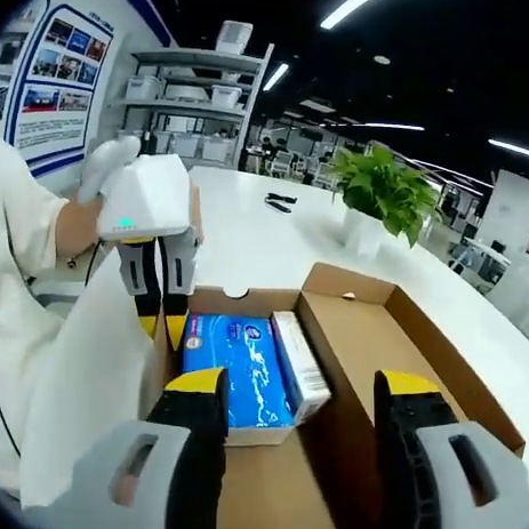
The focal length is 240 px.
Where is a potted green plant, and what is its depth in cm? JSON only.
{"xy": [383, 185], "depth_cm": 60.1}
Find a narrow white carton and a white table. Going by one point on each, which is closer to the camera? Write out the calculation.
Narrow white carton: at (299, 368), depth ~ 21.2 cm
White table: at (251, 237), depth ~ 62.1 cm
Comparison: 21.2 < 62.1
Closer to the camera: narrow white carton
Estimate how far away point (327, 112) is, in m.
4.552
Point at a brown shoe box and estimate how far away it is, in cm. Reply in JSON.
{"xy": [429, 339], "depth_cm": 26.8}
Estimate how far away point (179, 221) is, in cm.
15.7
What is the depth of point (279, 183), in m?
1.508
